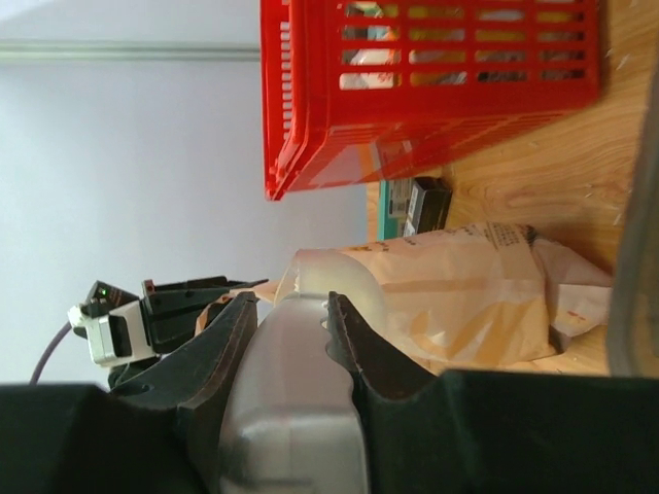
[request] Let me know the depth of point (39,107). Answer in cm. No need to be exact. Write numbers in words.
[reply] ninety-two centimetres
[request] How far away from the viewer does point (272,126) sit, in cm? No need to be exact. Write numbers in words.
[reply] sixty-nine centimetres
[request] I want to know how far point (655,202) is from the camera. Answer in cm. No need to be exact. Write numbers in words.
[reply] twenty centimetres
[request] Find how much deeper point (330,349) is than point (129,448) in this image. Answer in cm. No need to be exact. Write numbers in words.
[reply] six centimetres
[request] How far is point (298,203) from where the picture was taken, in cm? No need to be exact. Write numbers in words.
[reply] one hundred four centimetres
